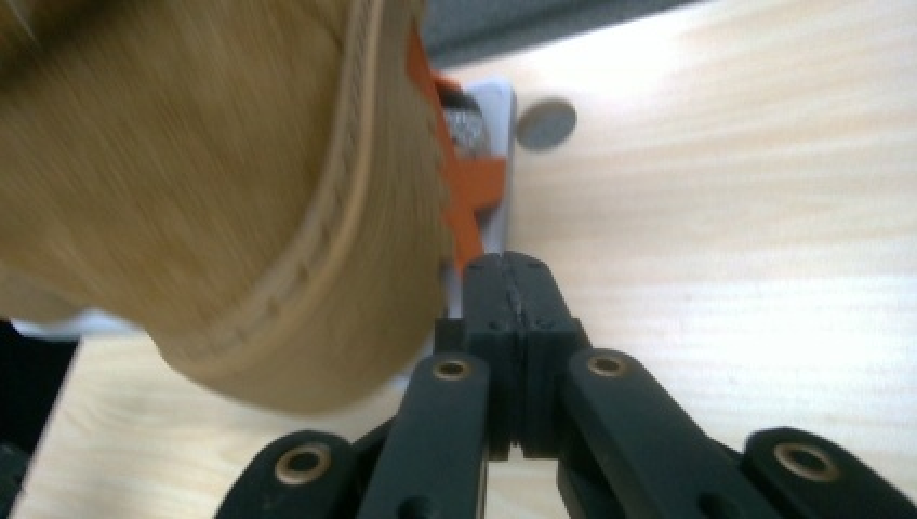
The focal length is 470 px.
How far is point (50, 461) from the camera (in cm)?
49.2
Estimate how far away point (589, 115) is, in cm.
34.7
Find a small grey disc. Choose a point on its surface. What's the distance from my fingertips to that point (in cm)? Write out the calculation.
Where the fingertips would meet: pixel (494, 286), depth ≈ 11.2 cm
Small grey disc: pixel (541, 122), depth ≈ 36.3 cm
Forward = object depth − fingertip depth = 36.3 − 11.2 = 25.1 cm
Right of the fingertips ≈ 5.6 cm
Down from the fingertips ≈ -11.3 cm
Total distance = √(forward² + right² + down²) = √(25.1² + 5.6² + (-11.3)²) = 28.1 cm
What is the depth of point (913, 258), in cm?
23.7
